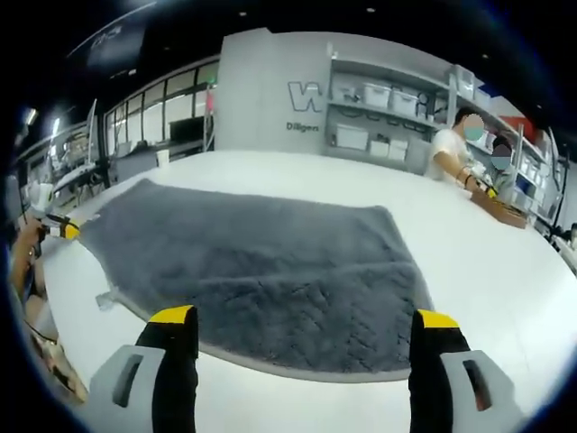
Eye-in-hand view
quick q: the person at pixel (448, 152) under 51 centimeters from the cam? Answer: no
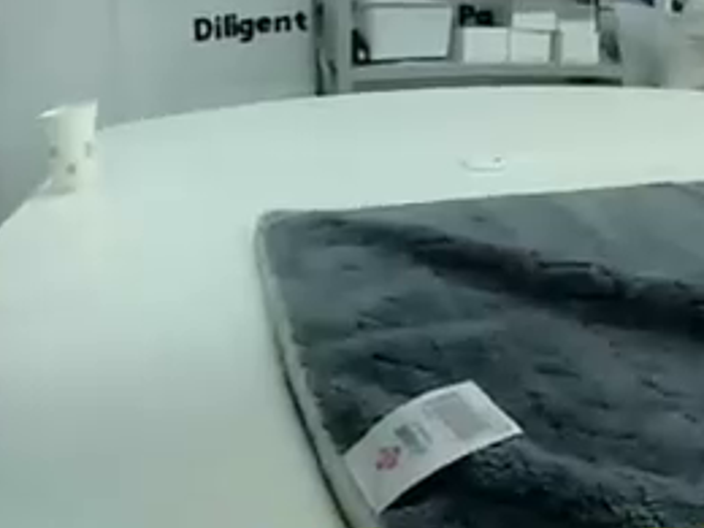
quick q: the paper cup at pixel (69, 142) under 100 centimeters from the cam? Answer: yes
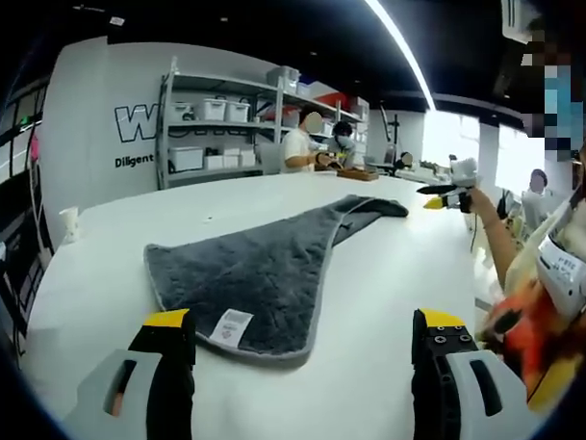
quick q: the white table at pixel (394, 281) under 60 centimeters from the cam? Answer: yes
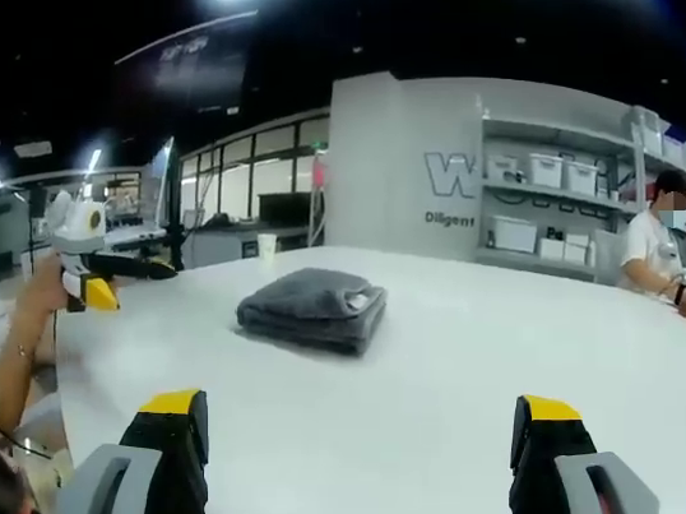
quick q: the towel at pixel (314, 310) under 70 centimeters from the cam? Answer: yes
